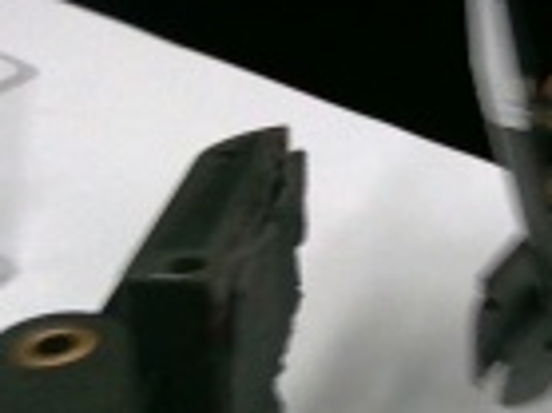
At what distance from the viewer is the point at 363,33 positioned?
1196mm

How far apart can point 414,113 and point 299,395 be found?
92.1 centimetres

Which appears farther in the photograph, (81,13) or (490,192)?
(81,13)

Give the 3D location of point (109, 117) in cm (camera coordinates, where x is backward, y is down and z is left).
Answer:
(-46.0, -4.7, 8.4)

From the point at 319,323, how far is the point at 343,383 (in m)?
0.032

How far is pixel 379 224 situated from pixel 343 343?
9.1 centimetres

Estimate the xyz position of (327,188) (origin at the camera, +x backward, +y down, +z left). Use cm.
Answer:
(-44.3, -0.9, -2.7)

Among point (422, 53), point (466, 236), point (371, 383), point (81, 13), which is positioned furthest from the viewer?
point (422, 53)

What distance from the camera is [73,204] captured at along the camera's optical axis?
0.393 meters

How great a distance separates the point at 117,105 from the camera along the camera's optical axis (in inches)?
18.60

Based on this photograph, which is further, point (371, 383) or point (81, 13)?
point (81, 13)

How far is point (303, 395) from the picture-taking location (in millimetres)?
323

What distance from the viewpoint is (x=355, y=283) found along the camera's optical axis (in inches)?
15.01

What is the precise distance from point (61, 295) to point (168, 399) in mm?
276

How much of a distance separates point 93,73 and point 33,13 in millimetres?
79

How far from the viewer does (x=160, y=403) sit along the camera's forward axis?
0.077 metres

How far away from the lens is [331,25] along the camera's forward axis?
1215 mm

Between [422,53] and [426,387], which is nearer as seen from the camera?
[426,387]

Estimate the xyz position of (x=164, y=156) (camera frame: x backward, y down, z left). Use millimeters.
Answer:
(-437, -25, 53)

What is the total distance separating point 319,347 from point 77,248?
108 mm

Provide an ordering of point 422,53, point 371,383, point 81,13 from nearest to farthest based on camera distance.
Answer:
point 371,383 < point 81,13 < point 422,53

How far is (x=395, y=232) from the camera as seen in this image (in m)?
0.422

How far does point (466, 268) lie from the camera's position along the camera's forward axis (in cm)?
40.9
